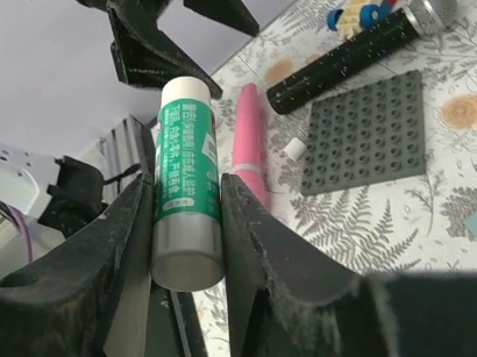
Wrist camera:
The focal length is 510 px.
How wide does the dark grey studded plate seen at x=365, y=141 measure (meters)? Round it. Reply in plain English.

The width of the dark grey studded plate seen at x=365, y=141 is 0.13 meters.

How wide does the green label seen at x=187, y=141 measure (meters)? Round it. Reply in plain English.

The width of the green label seen at x=187, y=141 is 0.02 meters.

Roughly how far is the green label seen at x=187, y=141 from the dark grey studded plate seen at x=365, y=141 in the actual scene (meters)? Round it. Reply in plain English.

The distance from the green label seen at x=187, y=141 to the dark grey studded plate seen at x=365, y=141 is 0.41 meters.

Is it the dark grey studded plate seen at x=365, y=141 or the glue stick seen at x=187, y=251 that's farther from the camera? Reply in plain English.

Between the dark grey studded plate seen at x=365, y=141 and the glue stick seen at x=187, y=251, the more distant from the lens is the dark grey studded plate.

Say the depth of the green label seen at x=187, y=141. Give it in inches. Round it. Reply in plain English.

The estimated depth of the green label seen at x=187, y=141 from the camera is 6 inches.

